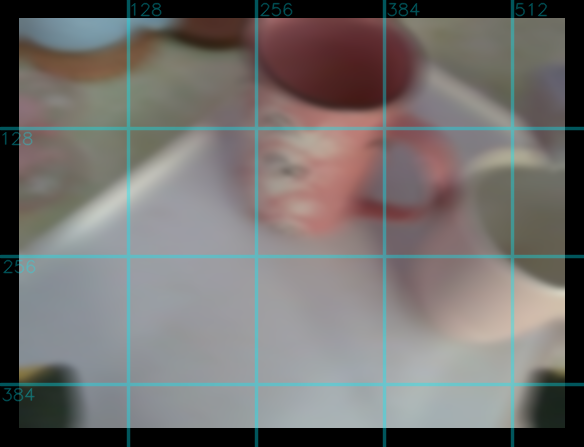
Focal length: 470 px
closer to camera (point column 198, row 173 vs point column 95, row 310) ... point column 95, row 310
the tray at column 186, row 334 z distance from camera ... 26cm
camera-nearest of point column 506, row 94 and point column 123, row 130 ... point column 123, row 130
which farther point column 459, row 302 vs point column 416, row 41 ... point column 416, row 41
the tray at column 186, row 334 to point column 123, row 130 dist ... 16cm
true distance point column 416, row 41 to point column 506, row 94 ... 10cm
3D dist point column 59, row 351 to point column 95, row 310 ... 3cm
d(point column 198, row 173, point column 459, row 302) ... 18cm
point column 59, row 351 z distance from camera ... 25cm
